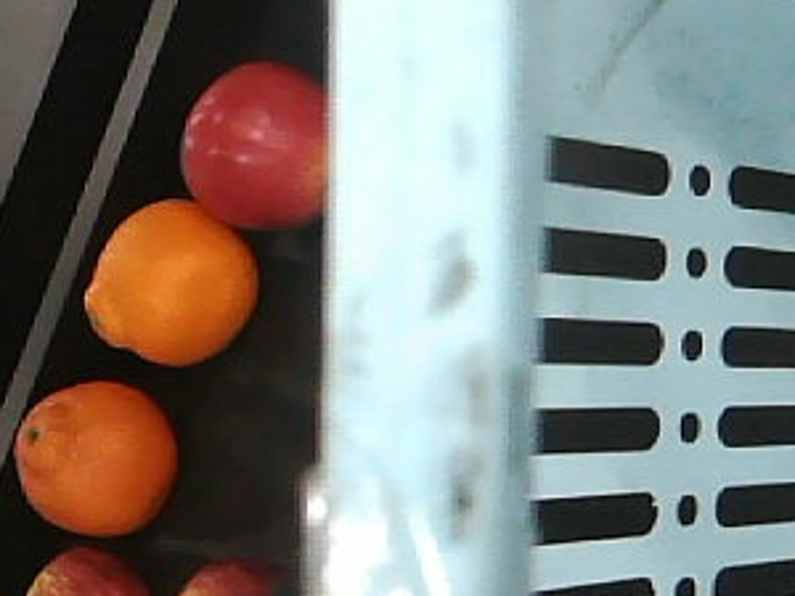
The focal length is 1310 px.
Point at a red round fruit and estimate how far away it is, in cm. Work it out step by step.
Position in the image: (253, 141)
Edges: (254, 62), (254, 229)
Apparent span = 229 - 62 = 167 px
Physical span: about 8.9 cm
Distance from the camera = focal length * physical span / apparent span = 1310 * 8.9 / 167 = 69.8 cm
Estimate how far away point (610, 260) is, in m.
0.283
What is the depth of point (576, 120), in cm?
28.0
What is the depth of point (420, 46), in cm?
8.0
